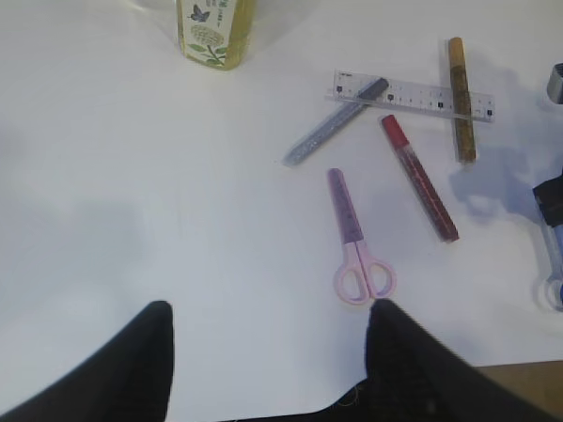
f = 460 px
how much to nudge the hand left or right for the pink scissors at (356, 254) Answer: 78mm to the right.
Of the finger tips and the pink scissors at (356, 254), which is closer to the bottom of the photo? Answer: The finger tips.
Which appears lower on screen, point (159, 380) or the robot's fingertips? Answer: Point (159, 380).
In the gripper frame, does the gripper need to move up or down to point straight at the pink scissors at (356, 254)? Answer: Down.
